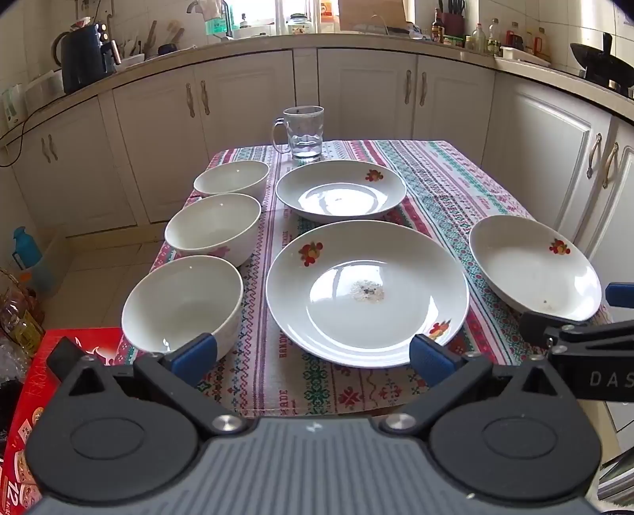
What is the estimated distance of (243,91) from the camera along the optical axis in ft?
3.06

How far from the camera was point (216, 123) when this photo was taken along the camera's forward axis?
1.01m

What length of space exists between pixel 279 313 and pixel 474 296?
195 mm

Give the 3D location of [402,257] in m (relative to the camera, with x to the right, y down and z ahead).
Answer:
(0.094, -0.010, 0.303)

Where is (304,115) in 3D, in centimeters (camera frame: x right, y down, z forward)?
(-1.7, -27.3, 48.4)

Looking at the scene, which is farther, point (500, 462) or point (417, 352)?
point (417, 352)

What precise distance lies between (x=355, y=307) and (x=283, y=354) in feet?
0.26

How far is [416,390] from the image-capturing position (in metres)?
0.20

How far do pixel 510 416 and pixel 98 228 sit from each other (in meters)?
1.69

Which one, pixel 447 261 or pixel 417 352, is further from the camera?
pixel 447 261

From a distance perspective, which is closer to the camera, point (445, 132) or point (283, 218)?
point (283, 218)

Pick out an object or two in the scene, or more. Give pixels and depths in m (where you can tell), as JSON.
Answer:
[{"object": "red box", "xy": [39, 390]}, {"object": "patterned tablecloth", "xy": [443, 182], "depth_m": 0.469}, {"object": "glass mug", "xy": [303, 133]}]

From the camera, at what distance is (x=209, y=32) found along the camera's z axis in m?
1.08

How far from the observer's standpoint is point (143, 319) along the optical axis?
0.23m

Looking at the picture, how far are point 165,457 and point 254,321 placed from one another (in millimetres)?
226

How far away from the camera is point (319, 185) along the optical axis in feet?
1.47

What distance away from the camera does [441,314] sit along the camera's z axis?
0.24 m

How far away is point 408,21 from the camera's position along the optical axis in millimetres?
1067
